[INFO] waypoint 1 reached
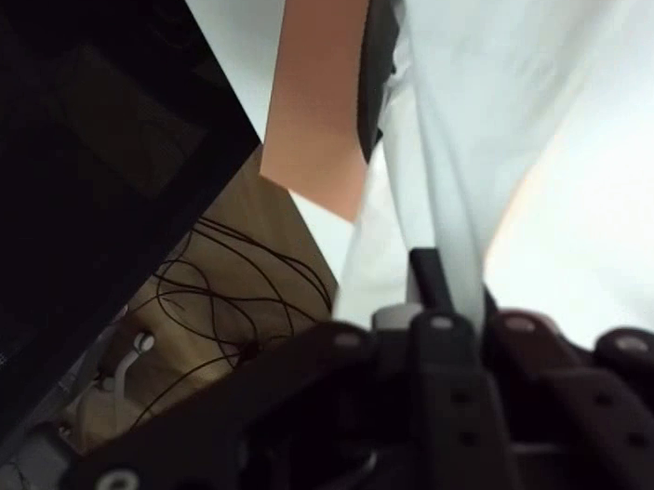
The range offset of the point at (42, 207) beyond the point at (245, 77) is 10.2 centimetres.
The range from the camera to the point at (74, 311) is 55.7 centimetres.
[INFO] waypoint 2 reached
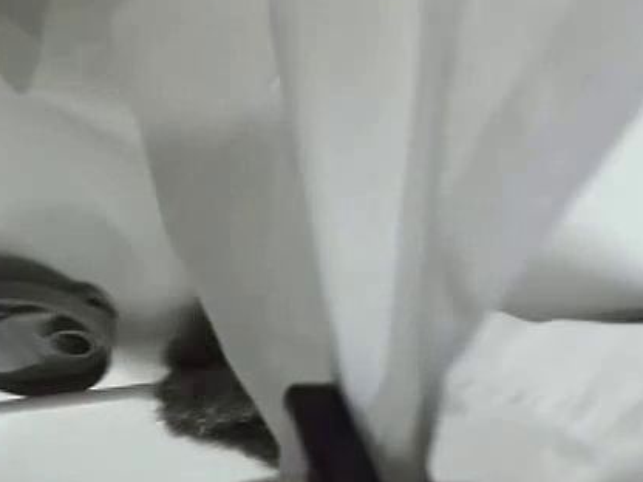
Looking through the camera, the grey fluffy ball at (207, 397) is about 51.6 centimetres away.
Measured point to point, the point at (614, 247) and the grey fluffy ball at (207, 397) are 18.8 centimetres apart.
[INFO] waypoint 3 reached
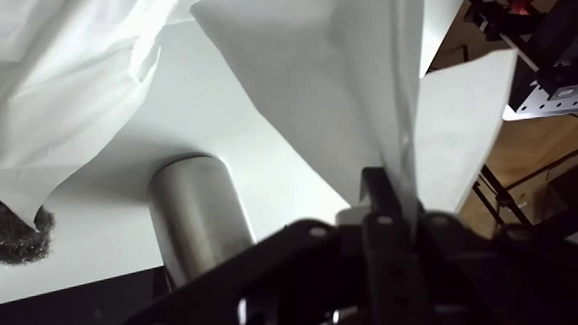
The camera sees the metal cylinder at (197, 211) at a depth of 46.6 centimetres.
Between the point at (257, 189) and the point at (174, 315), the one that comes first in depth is the point at (174, 315).
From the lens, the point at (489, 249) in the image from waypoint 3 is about 11.4 centimetres away.
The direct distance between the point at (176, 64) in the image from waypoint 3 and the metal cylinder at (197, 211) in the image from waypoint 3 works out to 14.4 centimetres.
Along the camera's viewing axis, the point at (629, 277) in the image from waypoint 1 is 40.5 centimetres out.
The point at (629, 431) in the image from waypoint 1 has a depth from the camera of 9.2 centimetres.
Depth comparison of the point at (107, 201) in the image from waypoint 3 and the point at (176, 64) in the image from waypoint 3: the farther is the point at (107, 201) in the image from waypoint 3.
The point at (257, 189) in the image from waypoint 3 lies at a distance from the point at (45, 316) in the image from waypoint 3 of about 32.2 centimetres.
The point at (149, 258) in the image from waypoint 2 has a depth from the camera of 51.7 centimetres.
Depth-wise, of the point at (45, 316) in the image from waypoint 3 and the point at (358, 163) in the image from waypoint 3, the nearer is the point at (358, 163) in the image from waypoint 3.
